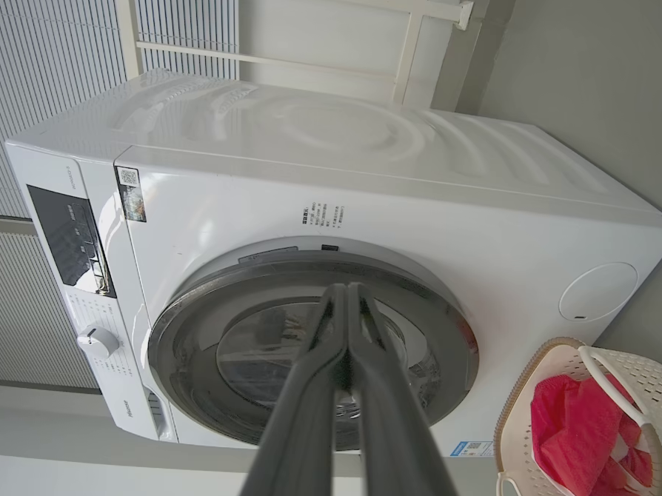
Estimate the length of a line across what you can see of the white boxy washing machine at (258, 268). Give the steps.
True size ≈ 80.1 cm
Edge pixels: (41, 240), (615, 314)
Size in the image = √((615 − 41)² + (314 − 240)²) = 579 px
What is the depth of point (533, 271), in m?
0.476
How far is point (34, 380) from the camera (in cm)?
191.8
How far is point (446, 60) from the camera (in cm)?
117.8
